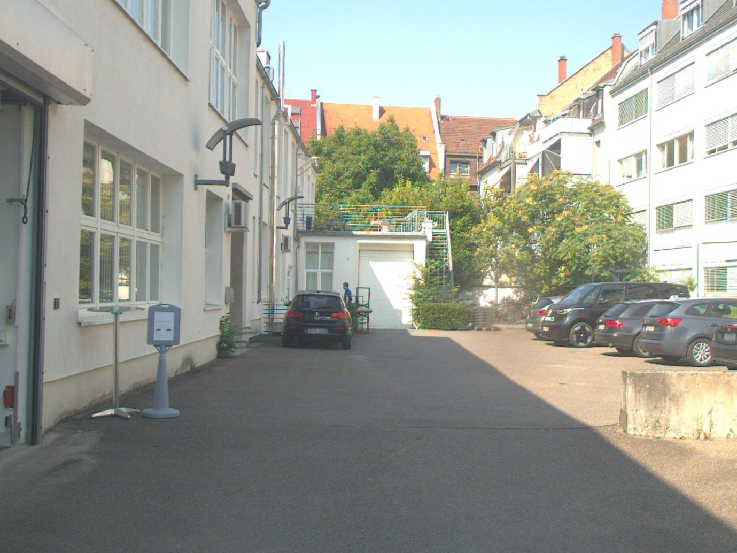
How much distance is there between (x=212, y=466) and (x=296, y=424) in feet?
6.19

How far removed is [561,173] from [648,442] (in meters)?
37.9

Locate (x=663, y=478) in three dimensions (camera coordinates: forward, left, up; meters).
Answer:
(6.95, -2.41, -1.58)

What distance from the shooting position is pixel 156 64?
12386 mm

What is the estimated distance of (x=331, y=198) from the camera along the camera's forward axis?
2589 inches

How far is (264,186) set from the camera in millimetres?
27982

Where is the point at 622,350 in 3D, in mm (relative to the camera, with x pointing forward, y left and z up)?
(22331, -6667, -1850)

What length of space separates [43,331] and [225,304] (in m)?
9.79

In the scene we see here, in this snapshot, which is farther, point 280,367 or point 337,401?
point 280,367

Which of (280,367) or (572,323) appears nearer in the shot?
(280,367)

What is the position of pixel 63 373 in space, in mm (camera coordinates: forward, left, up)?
(9120, 3160, -961)

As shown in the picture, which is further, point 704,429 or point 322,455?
point 704,429

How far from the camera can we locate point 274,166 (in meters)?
29.3

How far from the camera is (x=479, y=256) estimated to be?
43971 mm

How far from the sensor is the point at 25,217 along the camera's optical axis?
8395mm

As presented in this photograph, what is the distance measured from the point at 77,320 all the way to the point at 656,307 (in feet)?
46.3

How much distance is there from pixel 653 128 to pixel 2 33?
4169 cm

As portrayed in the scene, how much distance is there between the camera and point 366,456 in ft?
25.6

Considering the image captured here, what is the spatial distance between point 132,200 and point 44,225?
4.18 metres

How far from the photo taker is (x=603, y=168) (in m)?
50.3

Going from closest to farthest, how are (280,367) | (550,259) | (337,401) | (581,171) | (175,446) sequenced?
(175,446) → (337,401) → (280,367) → (550,259) → (581,171)

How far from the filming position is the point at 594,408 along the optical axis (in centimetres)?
1126

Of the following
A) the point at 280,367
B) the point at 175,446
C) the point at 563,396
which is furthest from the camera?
the point at 280,367
